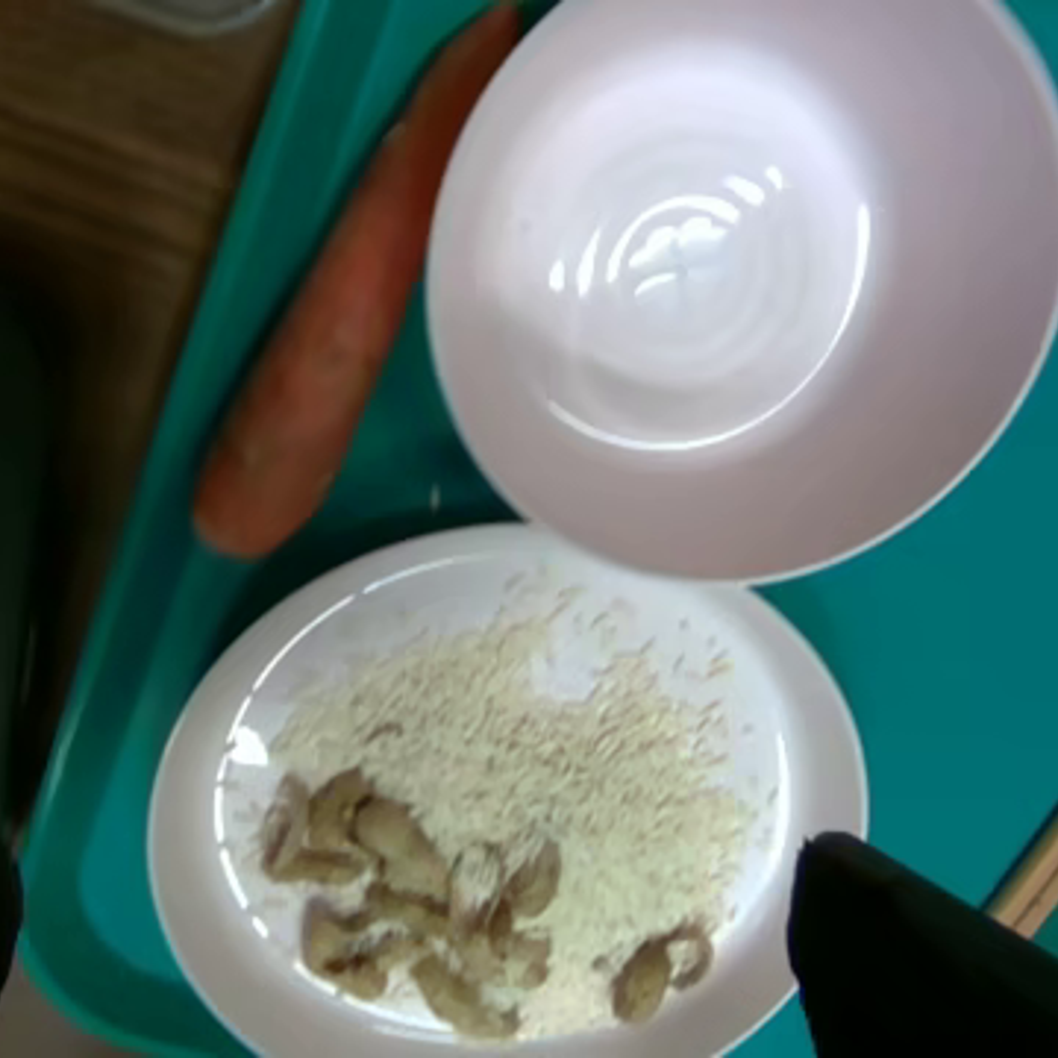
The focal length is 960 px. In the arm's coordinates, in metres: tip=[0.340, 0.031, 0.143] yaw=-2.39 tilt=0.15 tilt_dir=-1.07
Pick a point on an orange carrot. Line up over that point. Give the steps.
Orange carrot: pixel (277, 454)
Spot straight below the gripper: (383, 487)
Error right in the picture ≈ -0.023 m
Error up in the picture ≈ 0.015 m
Picture right, in the arm's axes = (cos(yaw), sin(yaw)) = (cos(-2.39), sin(-2.39)) = (-0.731, -0.683)
Picture up, in the arm's axes = (-sin(yaw), cos(yaw)) = (0.683, -0.731)
Move = error right × picture right + error up × picture up = -0.023 × (-0.731, -0.683) + 0.015 × (0.683, -0.731) = (0.027, 0.005) m
New position = tip + move = (0.340, 0.031) + (0.027, 0.005) = (0.367, 0.036) m
Length of the move = √(0.027² + 0.005²) = 0.027 m
Lined up already (within 0.02 m)? 0.027 ≥ 0.02, so no
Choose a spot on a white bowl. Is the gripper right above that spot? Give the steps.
White bowl: pixel (753, 233)
Spot straight below the gripper: (383, 487)
Error right in the picture ≈ 0.084 m
Error up in the picture ≈ 0.061 m
Picture right, in the arm's axes = (cos(yaw), sin(yaw)) = (cos(-2.39), sin(-2.39)) = (-0.731, -0.683)
Picture up, in the arm's axes = (-sin(yaw), cos(yaw)) = (0.683, -0.731)
Move = error right × picture right + error up × picture up = 0.084 × (-0.731, -0.683) + 0.061 × (0.683, -0.731) = (-0.020, -0.102) m
New position = tip + move = (0.340, 0.031) + (-0.020, -0.102) = (0.320, -0.071) m
Length of the move = √((-0.020)² + (-0.102)²) = 0.104 m
Lined up (within 0.02 m)? 0.104 ≥ 0.02, so no
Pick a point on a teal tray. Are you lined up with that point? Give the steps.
Teal tray: pixel (997, 630)
Spot straight below the gripper: (383, 487)
Error right in the picture ≈ 0.163 m
Error up in the picture ≈ -0.039 m
Picture right, in the arm's axes = (cos(yaw), sin(yaw)) = (cos(-2.39), sin(-2.39)) = (-0.731, -0.683)
Picture up, in the arm's axes = (-sin(yaw), cos(yaw)) = (0.683, -0.731)
Move = error right × picture right + error up × picture up = 0.163 × (-0.731, -0.683) + (-0.039) × (0.683, -0.731) = (-0.146, -0.083) m
New position = tip + move = (0.340, 0.031) + (-0.146, -0.083) = (0.194, -0.052) m
Length of the move = √((-0.146)² + (-0.083)²) = 0.168 m
Lined up (within 0.02 m)? 0.168 ≥ 0.02, so no
